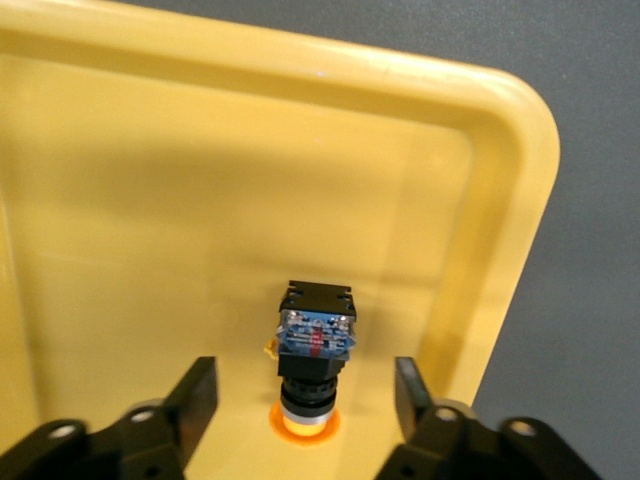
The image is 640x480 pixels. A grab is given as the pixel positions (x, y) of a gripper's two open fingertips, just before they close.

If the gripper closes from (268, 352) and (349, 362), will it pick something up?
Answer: Yes

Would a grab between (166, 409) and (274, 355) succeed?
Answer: No

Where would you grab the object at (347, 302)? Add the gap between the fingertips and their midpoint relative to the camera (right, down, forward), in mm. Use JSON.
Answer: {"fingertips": [[260, 348], [360, 356]], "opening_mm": 53, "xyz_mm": [-6, 59, 205]}

